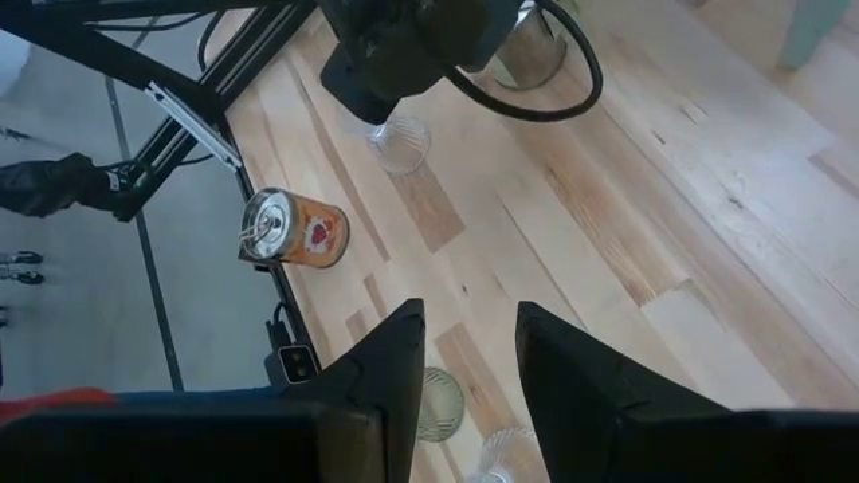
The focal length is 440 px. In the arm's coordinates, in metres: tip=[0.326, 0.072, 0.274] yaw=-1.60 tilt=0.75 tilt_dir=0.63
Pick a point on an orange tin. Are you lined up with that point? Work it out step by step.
Orange tin: pixel (291, 230)
Where the gripper would land, going straight down: (620, 331)
Error right in the picture ≈ -0.291 m
Error up in the picture ≈ 0.103 m
Picture right, in the arm's axes = (cos(yaw), sin(yaw)) = (cos(-1.60), sin(-1.60)) = (-0.029, -1.000)
Picture up, in the arm's axes = (-sin(yaw), cos(yaw)) = (1.000, -0.029)
Move = error right × picture right + error up × picture up = -0.291 × (-0.029, -1.000) + 0.103 × (1.000, -0.029) = (0.111, 0.288) m
New position = tip + move = (0.326, 0.072) + (0.111, 0.288) = (0.437, 0.360) m
Length of the move = √(0.111² + 0.288²) = 0.309 m
Lined up (within 0.02 m)? 0.309 ≥ 0.02, so no
